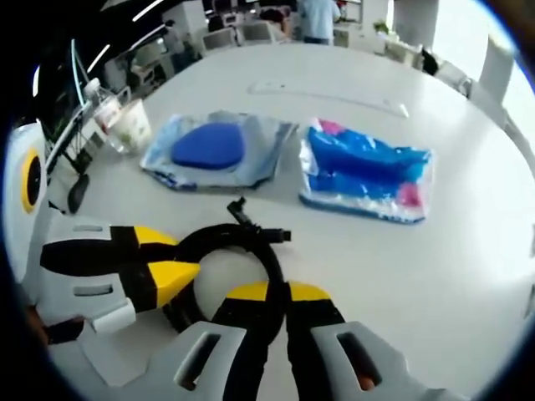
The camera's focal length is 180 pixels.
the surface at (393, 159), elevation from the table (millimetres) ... 33
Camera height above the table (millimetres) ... 141
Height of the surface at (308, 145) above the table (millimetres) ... 34
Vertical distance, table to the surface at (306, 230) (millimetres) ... 0
